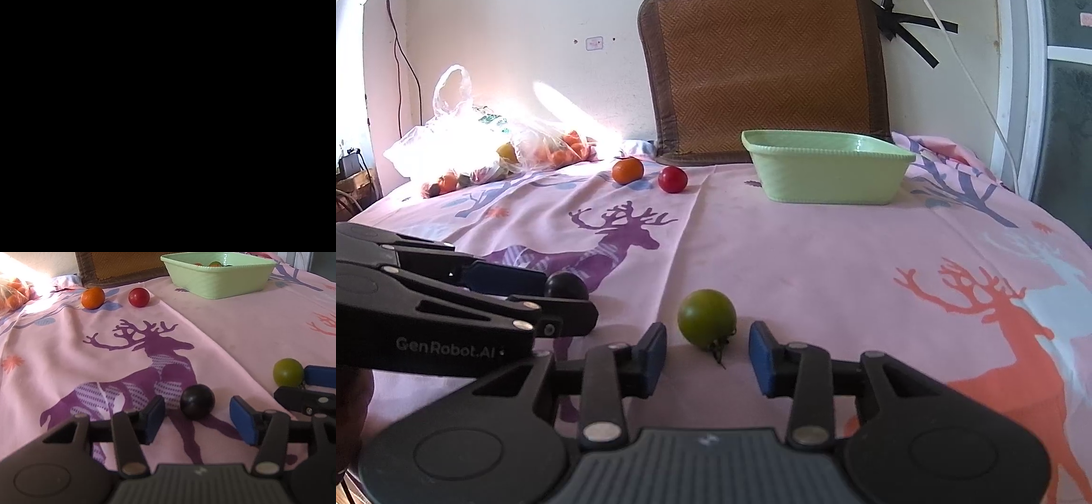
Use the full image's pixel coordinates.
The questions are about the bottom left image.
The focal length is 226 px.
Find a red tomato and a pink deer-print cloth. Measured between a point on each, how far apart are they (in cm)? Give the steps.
Red tomato: at (138, 297), depth ≈ 29.8 cm
Pink deer-print cloth: at (255, 322), depth ≈ 28.1 cm
Difference in the image plane ≈ 16.0 cm
Depth difference = 29.8 − 28.1 = 1.7 cm
Straight-line distance = √(difference in the image plane² + depth difference²) = √(16.0² + 1.7²) = 16.1 cm
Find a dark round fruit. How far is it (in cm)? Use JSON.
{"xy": [197, 406], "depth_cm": 14.9}
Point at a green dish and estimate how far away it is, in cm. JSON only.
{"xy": [220, 277], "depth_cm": 30.8}
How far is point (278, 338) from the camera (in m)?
0.251
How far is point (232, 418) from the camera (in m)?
0.140
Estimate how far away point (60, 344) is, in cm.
22.1
